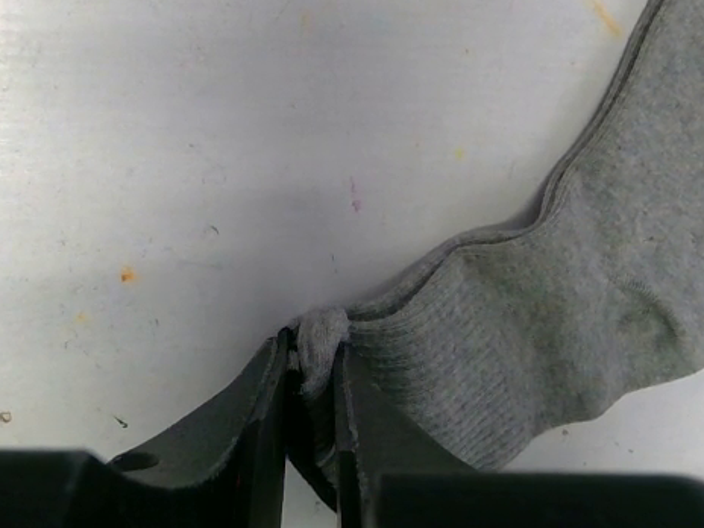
<question>what's the gap in depth from the surface at (43,25) to the surface at (214,216)</question>
<answer>25mm.</answer>
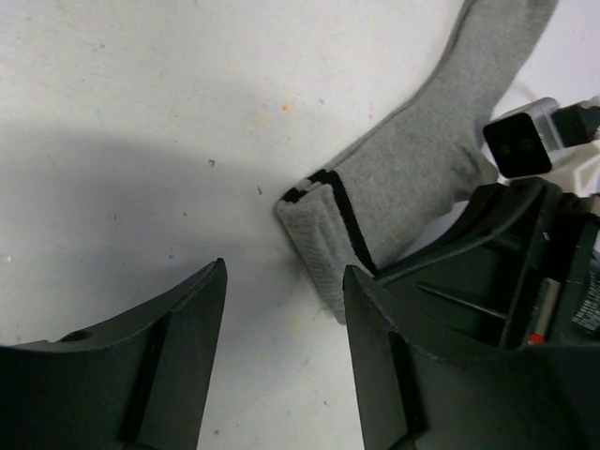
<question>what's the gap in depth from the surface at (179,240) to the surface at (307,379)</question>
<answer>63mm.</answer>
